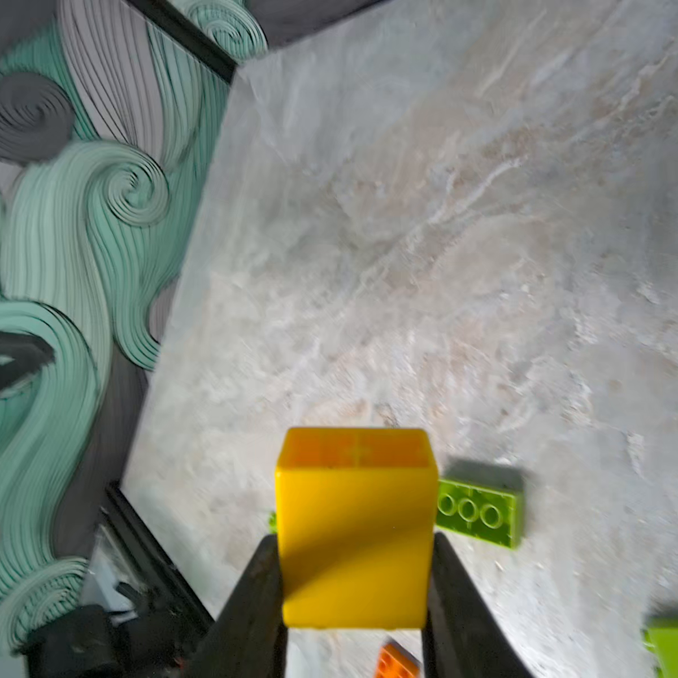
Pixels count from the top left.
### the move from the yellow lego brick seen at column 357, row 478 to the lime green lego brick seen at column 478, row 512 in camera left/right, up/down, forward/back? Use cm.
right 8.8, down 8.7 and forward 18.7

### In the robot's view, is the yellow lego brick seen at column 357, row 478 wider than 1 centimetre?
Yep.

